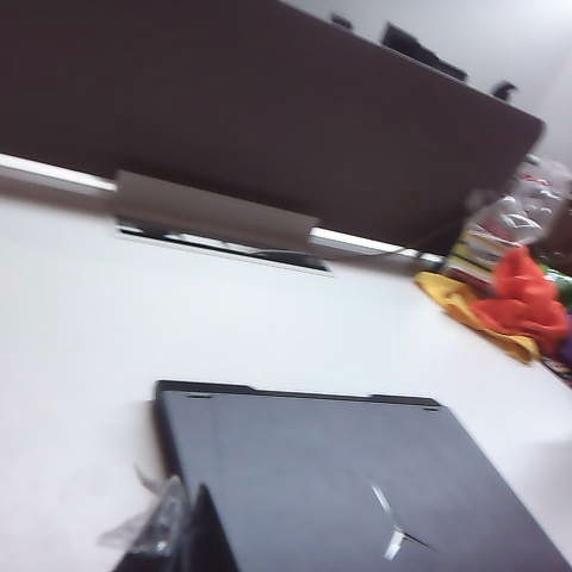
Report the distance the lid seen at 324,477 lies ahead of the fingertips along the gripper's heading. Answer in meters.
0.271m

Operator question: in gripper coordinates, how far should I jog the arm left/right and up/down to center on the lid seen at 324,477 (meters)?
right: 0.082m / down: 0.296m

